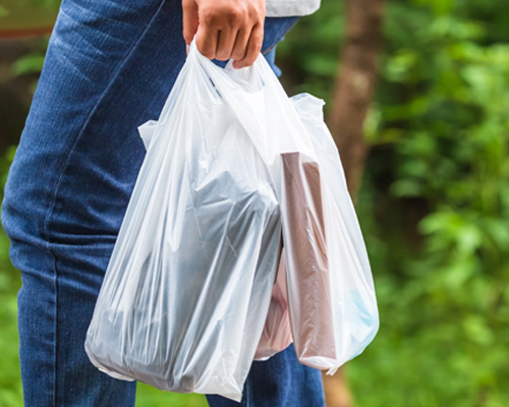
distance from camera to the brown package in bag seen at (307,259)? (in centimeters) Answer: 109.6
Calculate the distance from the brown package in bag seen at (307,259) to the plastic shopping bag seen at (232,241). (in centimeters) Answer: 8.5
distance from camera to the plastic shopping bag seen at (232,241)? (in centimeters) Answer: 109.0
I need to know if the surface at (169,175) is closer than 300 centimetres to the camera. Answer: yes
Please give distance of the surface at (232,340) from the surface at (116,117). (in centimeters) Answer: 29.7
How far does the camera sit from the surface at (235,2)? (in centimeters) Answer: 107.3
